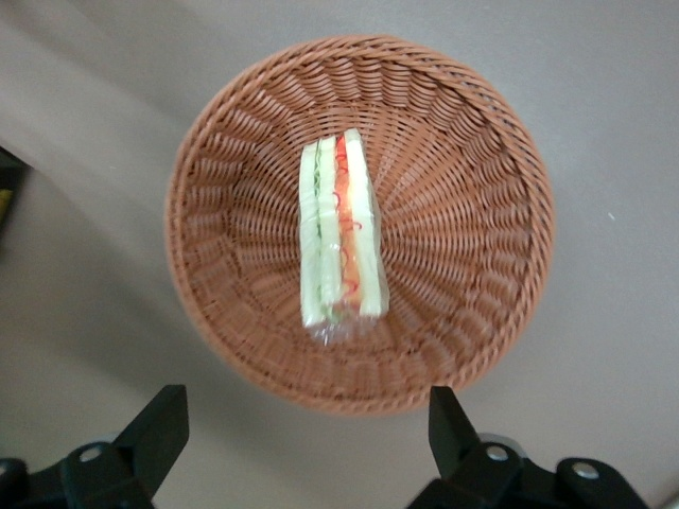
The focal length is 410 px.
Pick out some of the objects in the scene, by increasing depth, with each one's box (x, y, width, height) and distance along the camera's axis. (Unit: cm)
1. wrapped sandwich: [299, 129, 90, 214]; 25.2 cm
2. brown wicker basket: [167, 36, 386, 379]; 33.2 cm

